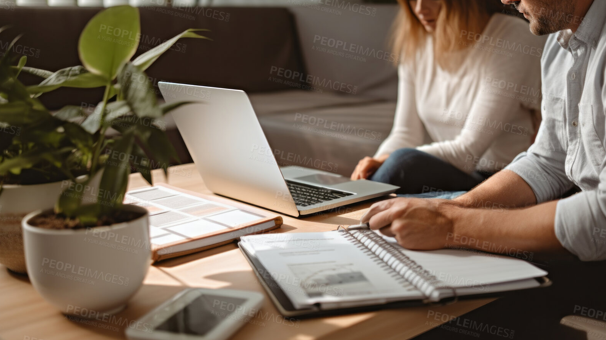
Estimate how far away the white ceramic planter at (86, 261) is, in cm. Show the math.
Edge pixels: (25, 259), (151, 259)
Actual span ≈ 13.8 cm
Span in the image = 151 - 25 = 126 px
Focal length ≈ 550 px
Depth = focal length × actual span / span in the image = 550 × 13.8 / 126 = 60.2 cm
